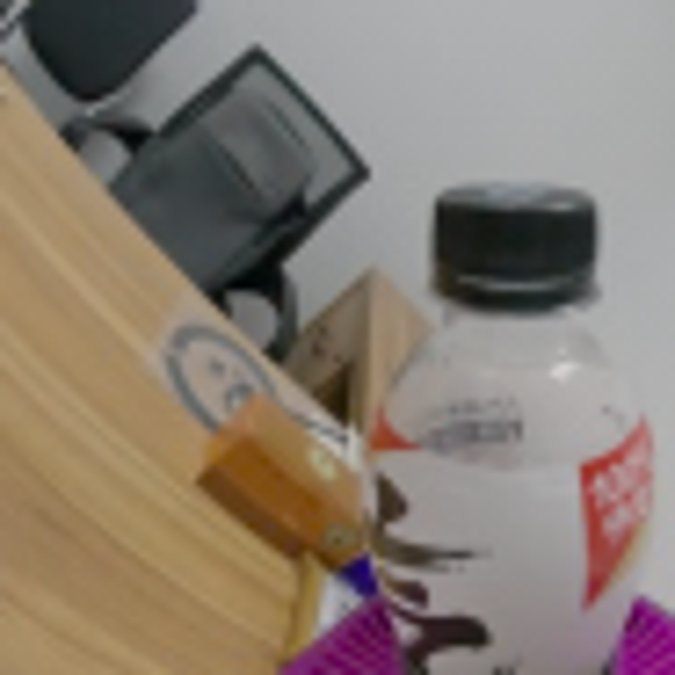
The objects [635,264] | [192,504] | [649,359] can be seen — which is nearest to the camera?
[192,504]

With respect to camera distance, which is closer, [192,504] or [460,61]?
[192,504]

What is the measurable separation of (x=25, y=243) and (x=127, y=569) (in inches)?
12.06

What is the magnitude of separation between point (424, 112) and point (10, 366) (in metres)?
1.47

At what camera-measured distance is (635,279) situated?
1503 mm

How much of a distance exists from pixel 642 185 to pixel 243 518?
5.499 ft

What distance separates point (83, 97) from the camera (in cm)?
140.1

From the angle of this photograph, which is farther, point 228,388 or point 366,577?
point 228,388

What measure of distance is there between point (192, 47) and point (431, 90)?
687mm

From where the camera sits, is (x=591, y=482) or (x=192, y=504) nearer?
(x=591, y=482)

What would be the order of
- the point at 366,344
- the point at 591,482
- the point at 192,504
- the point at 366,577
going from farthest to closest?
the point at 366,344 → the point at 366,577 → the point at 192,504 → the point at 591,482

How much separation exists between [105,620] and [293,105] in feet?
4.11

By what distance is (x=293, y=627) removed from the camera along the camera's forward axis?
46.6cm

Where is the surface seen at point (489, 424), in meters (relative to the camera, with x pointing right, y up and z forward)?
(0.022, -0.013, 0.090)

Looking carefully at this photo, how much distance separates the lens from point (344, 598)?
50.6 cm

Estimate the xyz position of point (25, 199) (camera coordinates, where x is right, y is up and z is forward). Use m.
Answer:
(-0.322, 0.132, 0.566)

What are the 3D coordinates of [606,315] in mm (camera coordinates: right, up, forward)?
(667, 57, 1491)

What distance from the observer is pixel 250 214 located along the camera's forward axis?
1.27m

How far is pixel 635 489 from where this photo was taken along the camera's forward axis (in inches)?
3.62

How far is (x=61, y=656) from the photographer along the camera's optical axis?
0.31 metres

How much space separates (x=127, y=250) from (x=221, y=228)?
1.949 feet

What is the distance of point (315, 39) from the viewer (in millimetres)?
1595

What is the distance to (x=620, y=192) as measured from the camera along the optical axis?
5.707 ft
